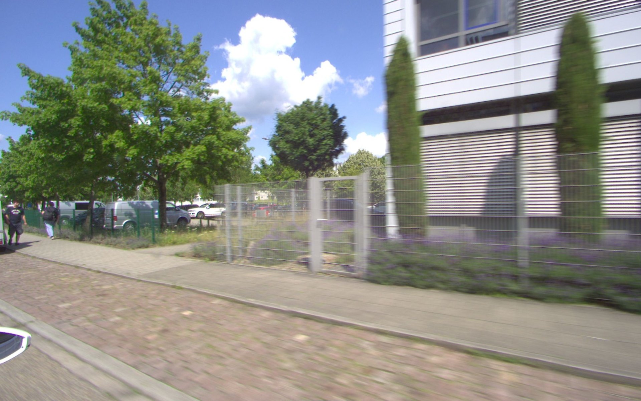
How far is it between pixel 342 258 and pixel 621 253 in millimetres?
4812

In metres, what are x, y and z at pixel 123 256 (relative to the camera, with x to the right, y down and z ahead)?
(-5.65, 1.37, 9.36)

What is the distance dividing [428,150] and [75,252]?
11.2 metres

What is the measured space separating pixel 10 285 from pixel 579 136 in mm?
10954

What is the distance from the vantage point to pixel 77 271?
7864 mm

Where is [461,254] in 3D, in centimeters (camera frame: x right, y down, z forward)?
(227, 73, 528)

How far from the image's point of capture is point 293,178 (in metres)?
30.0

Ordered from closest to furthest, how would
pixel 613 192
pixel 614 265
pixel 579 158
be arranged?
pixel 614 265 < pixel 579 158 < pixel 613 192

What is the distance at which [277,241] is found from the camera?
7.86 metres

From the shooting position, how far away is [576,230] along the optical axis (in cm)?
534

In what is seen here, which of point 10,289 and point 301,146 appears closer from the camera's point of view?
point 10,289

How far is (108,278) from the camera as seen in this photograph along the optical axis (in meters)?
7.03

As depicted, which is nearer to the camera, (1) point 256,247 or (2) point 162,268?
(2) point 162,268

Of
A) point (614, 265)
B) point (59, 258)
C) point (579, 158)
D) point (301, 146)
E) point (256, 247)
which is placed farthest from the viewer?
point (301, 146)

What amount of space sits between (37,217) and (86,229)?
33.9ft

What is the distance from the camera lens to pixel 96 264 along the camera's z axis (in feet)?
27.3

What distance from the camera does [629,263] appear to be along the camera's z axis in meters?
4.07

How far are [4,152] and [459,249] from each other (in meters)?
46.6

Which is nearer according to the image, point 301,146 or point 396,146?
point 396,146

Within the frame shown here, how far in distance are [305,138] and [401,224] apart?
849 centimetres

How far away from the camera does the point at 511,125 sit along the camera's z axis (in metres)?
7.11

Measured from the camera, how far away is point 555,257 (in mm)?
4521

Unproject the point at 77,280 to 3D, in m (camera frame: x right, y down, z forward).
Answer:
(-5.10, 1.48, 6.86)
